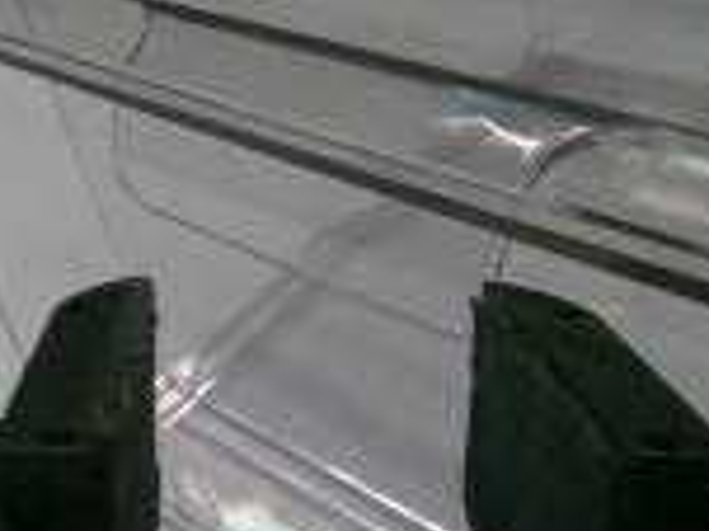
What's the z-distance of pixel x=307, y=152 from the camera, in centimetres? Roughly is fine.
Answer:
Roughly 10 centimetres
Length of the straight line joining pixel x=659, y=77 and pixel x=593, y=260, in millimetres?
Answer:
Roughly 249 millimetres
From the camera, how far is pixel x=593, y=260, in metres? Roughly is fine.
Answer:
Roughly 0.09 metres
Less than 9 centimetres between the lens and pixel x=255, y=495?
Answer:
No
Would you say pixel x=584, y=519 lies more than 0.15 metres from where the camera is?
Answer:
No
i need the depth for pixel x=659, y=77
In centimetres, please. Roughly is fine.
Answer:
Roughly 32 centimetres
